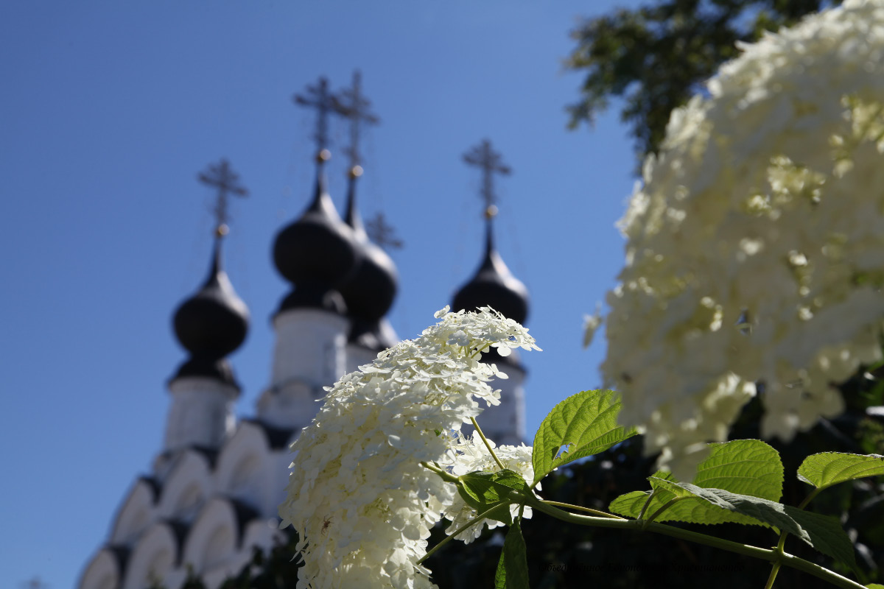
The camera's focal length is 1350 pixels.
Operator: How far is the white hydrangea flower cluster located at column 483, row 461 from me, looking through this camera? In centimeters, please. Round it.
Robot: 79cm
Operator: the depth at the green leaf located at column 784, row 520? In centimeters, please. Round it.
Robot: 69cm
